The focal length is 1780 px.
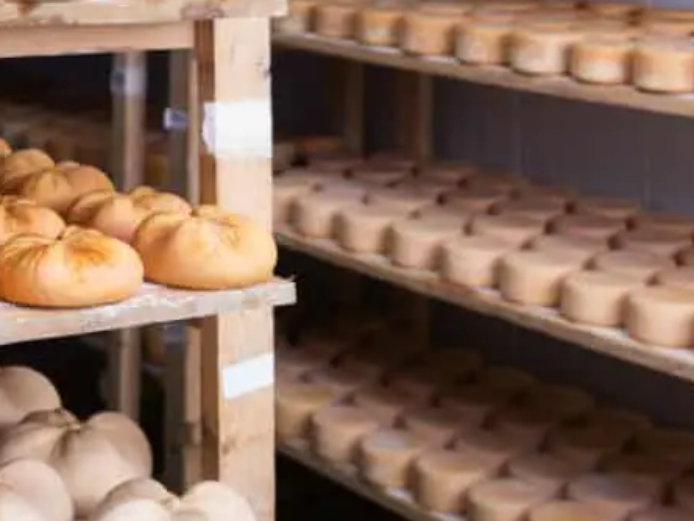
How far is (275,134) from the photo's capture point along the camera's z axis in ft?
15.5

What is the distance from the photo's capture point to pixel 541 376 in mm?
4201

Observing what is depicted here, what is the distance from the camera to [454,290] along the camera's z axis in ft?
11.0

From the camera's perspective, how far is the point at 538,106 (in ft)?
13.8

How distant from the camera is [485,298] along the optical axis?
3299 mm

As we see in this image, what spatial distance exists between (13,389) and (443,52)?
1.21 meters

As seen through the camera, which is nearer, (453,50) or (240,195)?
(240,195)

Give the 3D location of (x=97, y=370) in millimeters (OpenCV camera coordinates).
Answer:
(-759, 334, 5420)

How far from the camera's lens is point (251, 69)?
7.94 ft

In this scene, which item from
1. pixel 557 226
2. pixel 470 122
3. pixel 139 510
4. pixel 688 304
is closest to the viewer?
pixel 139 510

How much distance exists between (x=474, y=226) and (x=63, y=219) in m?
1.27

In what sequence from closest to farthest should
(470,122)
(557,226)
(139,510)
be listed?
(139,510)
(557,226)
(470,122)

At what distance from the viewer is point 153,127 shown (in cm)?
451

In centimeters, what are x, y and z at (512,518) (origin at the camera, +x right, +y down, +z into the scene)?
(29, 45, 315)

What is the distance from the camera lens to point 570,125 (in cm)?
412

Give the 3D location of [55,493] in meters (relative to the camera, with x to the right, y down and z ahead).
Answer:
(-0.38, 0.30, 2.30)

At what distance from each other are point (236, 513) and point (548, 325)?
3.43ft

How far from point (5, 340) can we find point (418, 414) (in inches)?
63.0

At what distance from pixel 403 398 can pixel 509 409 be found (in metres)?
0.22

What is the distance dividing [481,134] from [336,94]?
44 cm

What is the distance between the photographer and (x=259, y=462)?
2.48m

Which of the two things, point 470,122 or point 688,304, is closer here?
point 688,304
